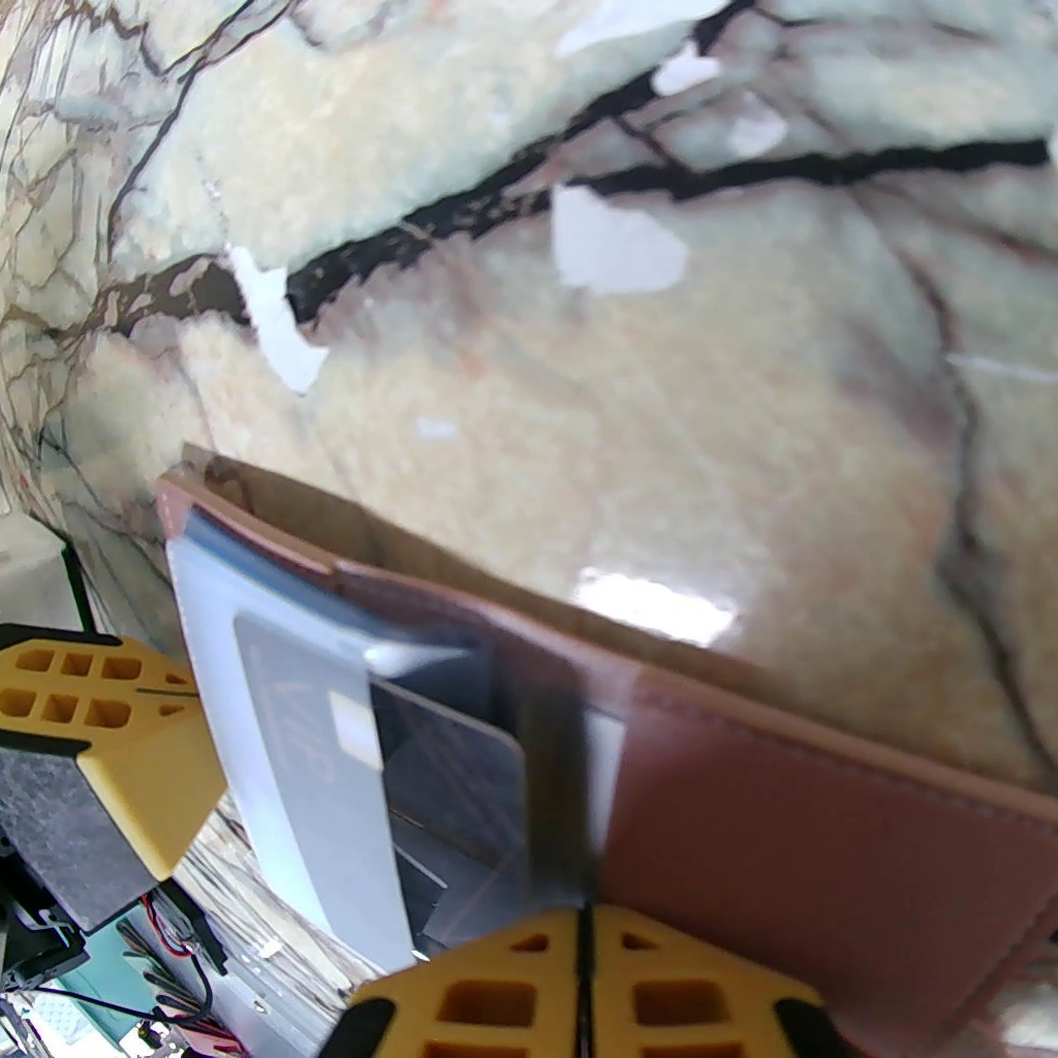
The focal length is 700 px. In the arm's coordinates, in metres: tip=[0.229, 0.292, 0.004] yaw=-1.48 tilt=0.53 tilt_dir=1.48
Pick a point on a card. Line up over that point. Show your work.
Card: pixel (438, 766)
Spot straight below the gripper: (606, 878)
Gap right in the image ≈ -0.020 m
Gap up in the image ≈ 0.020 m
Image right, in the arm's axes = (cos(yaw), sin(yaw)) = (cos(-1.48), sin(-1.48)) = (0.091, -0.996)
Image up, in the arm's axes = (-sin(yaw), cos(yaw)) = (0.996, 0.091)
Move = gap right × image right + gap up × image up = -0.020 × (0.091, -0.996) + 0.020 × (0.996, 0.091) = (0.018, 0.022) m
New position = tip + move = (0.229, 0.292) + (0.018, 0.022) = (0.247, 0.314) m
Length of the move = √(0.018² + 0.022²) = 0.028 m
Lined up already (within 0.02 m)? 0.028 ≥ 0.02, so no
